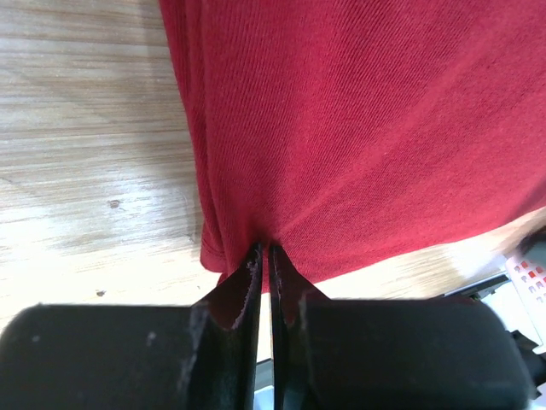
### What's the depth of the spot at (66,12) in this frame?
6.6cm

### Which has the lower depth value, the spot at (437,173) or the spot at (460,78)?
the spot at (460,78)

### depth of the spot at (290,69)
9.0cm

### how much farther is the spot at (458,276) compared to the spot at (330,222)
25.8cm

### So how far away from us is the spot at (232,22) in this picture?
7.5cm

